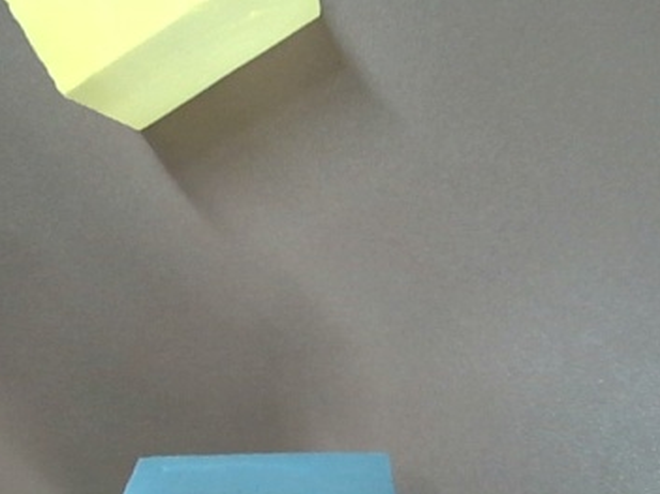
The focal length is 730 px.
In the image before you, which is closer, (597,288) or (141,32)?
(141,32)

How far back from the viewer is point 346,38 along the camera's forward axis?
8.40 inches

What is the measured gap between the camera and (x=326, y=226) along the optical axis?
0.705ft

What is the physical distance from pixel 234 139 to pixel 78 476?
0.115 meters

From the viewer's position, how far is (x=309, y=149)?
215 millimetres

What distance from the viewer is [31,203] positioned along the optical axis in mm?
218

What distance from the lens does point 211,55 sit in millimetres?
189

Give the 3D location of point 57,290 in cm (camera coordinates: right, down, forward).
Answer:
(-8.3, 1.3, 21.9)

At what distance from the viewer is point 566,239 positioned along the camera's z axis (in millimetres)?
212

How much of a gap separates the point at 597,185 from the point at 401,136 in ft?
0.187

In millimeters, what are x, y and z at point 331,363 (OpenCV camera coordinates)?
(0, 35, 216)

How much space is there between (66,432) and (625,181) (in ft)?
0.598

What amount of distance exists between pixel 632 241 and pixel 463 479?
0.280 ft

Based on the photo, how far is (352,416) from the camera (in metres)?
0.216

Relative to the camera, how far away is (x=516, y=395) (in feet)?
0.702

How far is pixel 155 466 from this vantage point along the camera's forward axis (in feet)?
0.508

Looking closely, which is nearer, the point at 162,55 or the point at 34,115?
the point at 162,55

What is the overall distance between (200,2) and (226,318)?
9.4 cm

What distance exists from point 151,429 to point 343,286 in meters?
0.074

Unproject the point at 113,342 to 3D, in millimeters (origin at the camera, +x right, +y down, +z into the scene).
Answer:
(-66, 29, 218)

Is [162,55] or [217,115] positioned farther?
[217,115]
